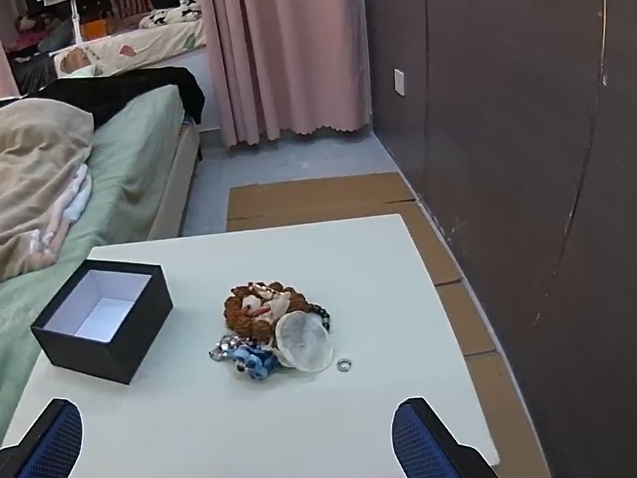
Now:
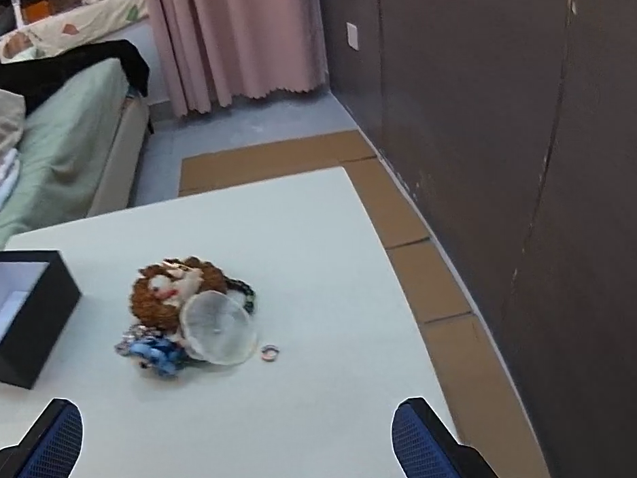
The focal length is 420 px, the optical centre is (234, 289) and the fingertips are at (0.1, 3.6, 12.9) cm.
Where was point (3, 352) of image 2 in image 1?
[112, 349]
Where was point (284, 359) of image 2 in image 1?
[355, 370]
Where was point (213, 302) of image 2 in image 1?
[300, 320]
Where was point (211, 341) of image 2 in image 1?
[298, 352]
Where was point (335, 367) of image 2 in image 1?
[397, 378]
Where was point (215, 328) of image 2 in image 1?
[301, 342]
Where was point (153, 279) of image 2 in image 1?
[245, 298]
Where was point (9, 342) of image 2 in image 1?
[117, 341]
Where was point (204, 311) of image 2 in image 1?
[294, 327]
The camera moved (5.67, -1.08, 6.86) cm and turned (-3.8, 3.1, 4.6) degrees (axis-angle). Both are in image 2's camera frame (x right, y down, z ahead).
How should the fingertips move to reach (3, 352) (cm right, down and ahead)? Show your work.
Same point in image 1: (112, 349)
Lens distortion: too large to triangulate
Depth by eye ≈ 29.3 cm
Right of the camera ≈ -18.2 cm
Down from the camera ≈ 5.0 cm
Offset = (right, down, depth) − fingertips = (-18.2, 5.0, 29.3) − (0.1, 3.6, 12.9) = (-18.3, 1.4, 16.4) cm
Would closing now pinch that exact spot? no
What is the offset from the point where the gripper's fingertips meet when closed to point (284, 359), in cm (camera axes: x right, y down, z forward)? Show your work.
Same point in image 1: (355, 370)
Lens distortion: too large to triangulate
Depth by eye ≈ 30.2 cm
Right of the camera = (x − centre x) × depth / focal length = (284 − 234) × 30.2 / 420 = 3.6 cm
Down from the camera = (y − centre y) × depth / focal length = (359 − 289) × 30.2 / 420 = 5.0 cm
Offset = (right, down, depth) − fingertips = (3.6, 5.0, 30.2) − (0.1, 3.6, 12.9) = (3.5, 1.4, 17.3) cm
Would closing now pinch that exact spot? no
